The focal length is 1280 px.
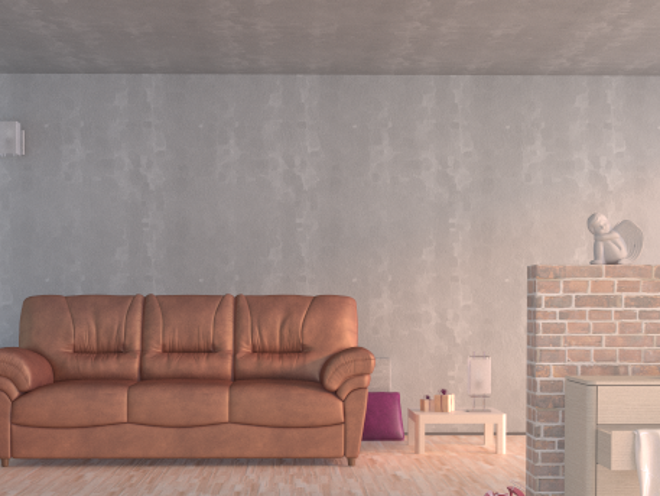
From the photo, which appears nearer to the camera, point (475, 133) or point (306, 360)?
point (306, 360)

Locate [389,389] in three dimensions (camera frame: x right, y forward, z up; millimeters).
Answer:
(400, 8618, -957)

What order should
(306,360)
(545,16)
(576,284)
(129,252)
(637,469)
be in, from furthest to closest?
(129,252), (306,360), (545,16), (576,284), (637,469)

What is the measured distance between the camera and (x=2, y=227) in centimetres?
876

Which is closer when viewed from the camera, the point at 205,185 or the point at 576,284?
the point at 576,284

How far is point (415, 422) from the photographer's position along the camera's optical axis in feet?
25.3

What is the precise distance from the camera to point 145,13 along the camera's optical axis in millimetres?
7045

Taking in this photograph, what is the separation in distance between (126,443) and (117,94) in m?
2.82

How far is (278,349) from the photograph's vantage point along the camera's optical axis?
7770mm

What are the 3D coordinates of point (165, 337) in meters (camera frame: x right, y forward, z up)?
(-1.00, 7.71, -0.54)

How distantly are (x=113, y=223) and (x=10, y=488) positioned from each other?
293 cm

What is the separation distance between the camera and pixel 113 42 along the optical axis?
7806 mm

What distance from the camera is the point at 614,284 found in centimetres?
520

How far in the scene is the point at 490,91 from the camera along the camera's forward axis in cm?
891

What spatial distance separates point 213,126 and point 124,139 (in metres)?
0.61

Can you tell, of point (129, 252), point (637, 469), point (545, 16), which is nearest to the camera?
point (637, 469)

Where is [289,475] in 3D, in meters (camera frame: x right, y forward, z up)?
(-0.21, 6.68, -1.20)

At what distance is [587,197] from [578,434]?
425 cm

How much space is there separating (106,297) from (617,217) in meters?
3.55

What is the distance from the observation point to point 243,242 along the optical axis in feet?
28.9

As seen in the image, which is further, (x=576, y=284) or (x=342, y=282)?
(x=342, y=282)

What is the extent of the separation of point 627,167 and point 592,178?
251mm

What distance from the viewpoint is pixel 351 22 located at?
23.9ft
